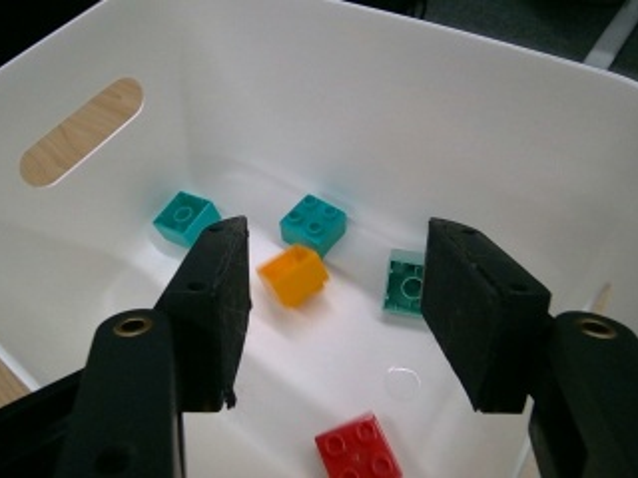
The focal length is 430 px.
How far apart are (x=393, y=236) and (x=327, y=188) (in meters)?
0.06

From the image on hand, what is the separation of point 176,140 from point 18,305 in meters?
0.14

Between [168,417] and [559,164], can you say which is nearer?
[168,417]

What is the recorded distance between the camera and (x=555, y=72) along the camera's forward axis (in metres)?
0.16

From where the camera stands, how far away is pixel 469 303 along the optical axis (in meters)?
0.08

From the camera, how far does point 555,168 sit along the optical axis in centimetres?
18.4

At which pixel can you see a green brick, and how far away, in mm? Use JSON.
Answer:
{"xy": [403, 285], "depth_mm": 248}

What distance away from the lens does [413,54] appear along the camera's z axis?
187 mm

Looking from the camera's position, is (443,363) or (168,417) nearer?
(168,417)

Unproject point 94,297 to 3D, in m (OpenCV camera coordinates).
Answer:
(-0.143, 0.038, 0.270)

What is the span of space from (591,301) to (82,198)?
25.9 centimetres

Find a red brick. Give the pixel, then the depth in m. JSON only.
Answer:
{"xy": [357, 449], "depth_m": 0.206}

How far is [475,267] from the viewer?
0.270 ft

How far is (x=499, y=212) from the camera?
221 mm

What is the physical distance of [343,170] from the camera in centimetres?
27.2

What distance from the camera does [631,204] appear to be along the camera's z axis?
15.7cm

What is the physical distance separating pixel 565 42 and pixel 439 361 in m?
1.57

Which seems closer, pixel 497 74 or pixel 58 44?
pixel 497 74

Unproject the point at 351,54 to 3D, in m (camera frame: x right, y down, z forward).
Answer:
(0.015, -0.087, 0.205)
